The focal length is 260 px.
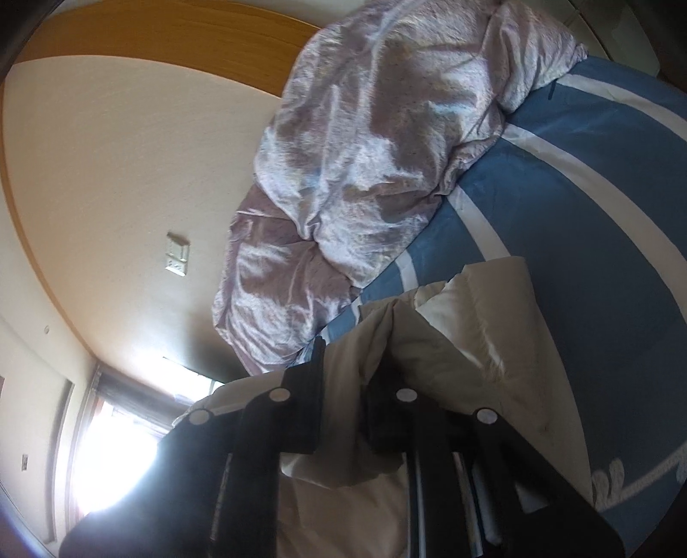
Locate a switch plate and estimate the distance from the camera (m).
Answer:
[176, 253], 0.754 m

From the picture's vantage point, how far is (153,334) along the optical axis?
1233 mm

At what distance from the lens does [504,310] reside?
16.4 centimetres

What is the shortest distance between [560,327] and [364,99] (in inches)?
13.14

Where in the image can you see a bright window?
(115, 450)

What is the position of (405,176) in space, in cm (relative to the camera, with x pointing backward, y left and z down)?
(-34.5, -8.9, -14.7)

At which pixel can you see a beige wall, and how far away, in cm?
(129, 171), 52.1 cm

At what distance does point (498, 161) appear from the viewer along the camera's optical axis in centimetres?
27.9

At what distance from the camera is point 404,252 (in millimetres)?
417

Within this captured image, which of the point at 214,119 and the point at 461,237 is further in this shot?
the point at 214,119

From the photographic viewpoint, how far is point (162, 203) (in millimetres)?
608

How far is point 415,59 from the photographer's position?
9.58 inches

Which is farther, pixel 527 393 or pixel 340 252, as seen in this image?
pixel 340 252

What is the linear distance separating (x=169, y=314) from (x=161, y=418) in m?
2.982

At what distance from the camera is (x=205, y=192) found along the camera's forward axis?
58.6 centimetres

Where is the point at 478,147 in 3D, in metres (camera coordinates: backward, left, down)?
(-0.304, -0.194, -0.189)

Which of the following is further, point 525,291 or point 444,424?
point 525,291

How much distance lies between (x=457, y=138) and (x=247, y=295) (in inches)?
21.92

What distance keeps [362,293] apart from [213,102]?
513 millimetres

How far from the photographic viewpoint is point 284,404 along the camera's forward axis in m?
0.073
